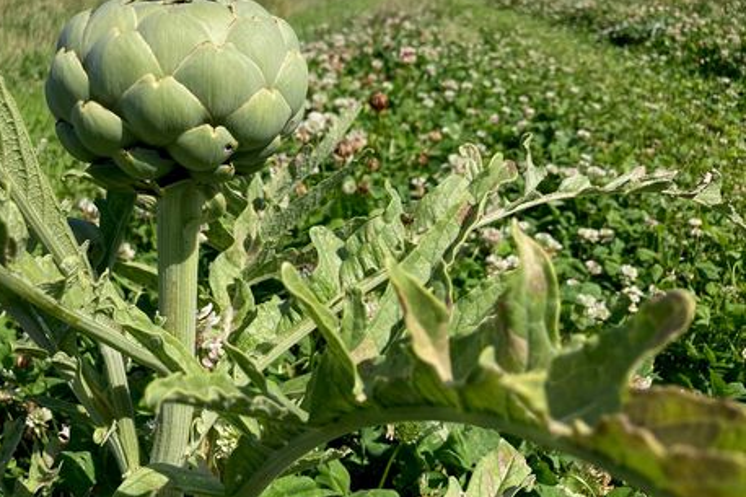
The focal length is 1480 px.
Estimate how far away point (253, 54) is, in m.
0.629
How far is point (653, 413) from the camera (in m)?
0.477
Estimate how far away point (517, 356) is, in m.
0.518
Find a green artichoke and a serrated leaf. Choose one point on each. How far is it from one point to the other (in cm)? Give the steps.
Green artichoke: pixel (176, 87), depth: about 61.9 cm
Serrated leaf: pixel (15, 160), depth: about 64.5 cm
Gap across the image: about 7.8 cm
Depth gap = 64.5 - 61.9 = 2.6 cm
Distance = sqrt(gap across the image^2 + depth gap^2) = sqrt(7.8^2 + 2.6^2) = 8.2 cm
